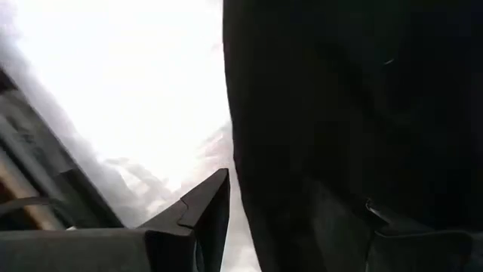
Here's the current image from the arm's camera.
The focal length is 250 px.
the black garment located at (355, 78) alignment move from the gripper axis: 0.042 meters right / 0.043 meters up
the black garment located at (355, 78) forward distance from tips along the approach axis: 0.021 meters
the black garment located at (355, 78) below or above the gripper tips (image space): above
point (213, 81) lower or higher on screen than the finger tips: higher
